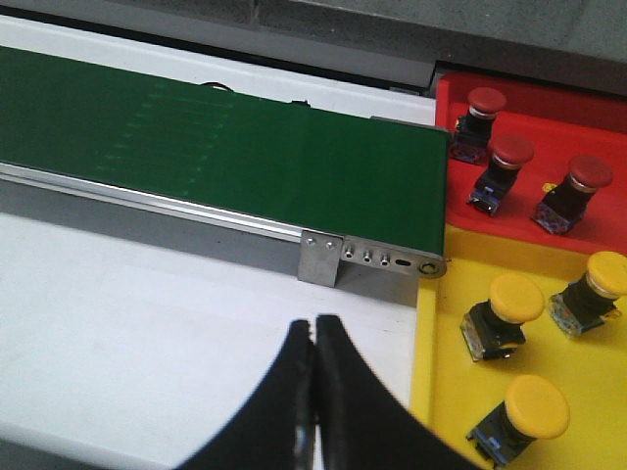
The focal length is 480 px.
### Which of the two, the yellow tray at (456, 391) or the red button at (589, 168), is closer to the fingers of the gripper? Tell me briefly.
The yellow tray is nearer.

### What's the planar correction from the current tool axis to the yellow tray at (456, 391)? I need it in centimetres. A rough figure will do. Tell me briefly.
It's 11 centimetres right and 18 centimetres down.

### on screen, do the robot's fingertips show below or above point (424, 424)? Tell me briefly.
The robot's fingertips appear above point (424, 424) in the shot.

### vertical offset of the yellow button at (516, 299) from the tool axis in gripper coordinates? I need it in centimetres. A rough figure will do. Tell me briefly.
Shift 9 centimetres down.

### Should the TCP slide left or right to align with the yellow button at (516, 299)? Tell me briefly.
Right, that's it.

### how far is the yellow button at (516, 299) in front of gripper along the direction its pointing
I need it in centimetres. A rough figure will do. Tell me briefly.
20 centimetres in the pointing direction.

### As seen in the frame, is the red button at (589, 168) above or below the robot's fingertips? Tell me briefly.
The red button at (589, 168) appears above the robot's fingertips in the frame.

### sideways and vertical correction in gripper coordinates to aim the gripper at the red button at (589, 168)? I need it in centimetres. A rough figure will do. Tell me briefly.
Go 24 centimetres right and 3 centimetres down.

